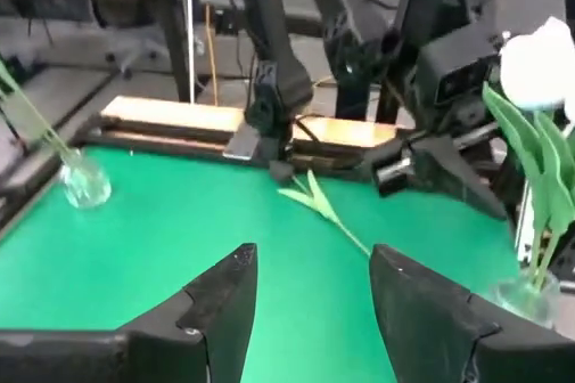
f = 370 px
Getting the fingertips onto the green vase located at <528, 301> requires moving 21 cm right, 14 cm down and 17 cm forward.
